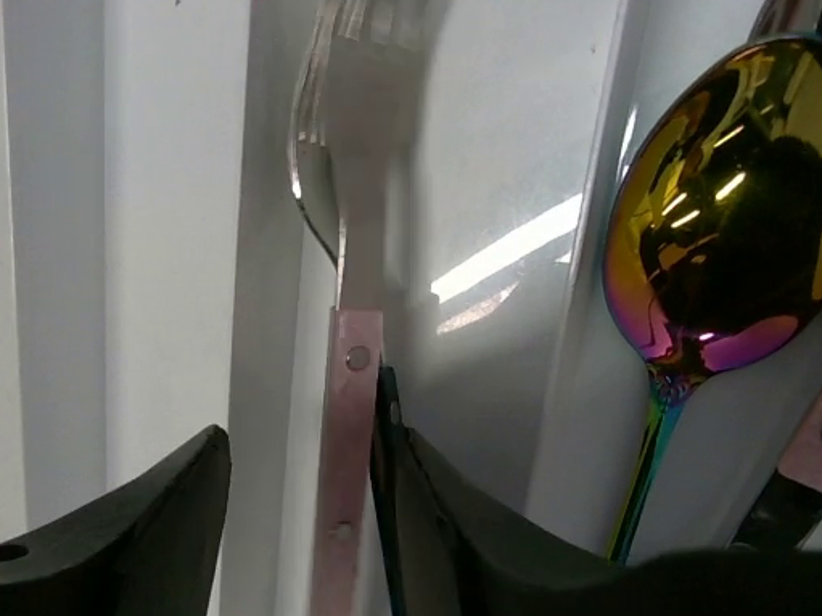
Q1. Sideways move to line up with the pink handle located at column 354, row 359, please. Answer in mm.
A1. About 10 millimetres to the right.

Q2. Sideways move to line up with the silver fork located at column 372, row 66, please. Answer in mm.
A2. About 14 millimetres to the right.

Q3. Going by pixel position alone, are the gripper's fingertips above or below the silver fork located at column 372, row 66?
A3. The gripper's fingertips appear below the silver fork located at column 372, row 66 in the picture.

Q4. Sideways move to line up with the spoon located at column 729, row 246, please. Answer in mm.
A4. About 74 millimetres to the right.

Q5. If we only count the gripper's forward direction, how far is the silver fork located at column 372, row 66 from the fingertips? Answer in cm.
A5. About 6.9 centimetres along the axis.

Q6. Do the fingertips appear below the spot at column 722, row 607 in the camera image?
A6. No.

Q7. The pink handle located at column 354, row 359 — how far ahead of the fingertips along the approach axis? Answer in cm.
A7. 2.0 centimetres along the approach axis.

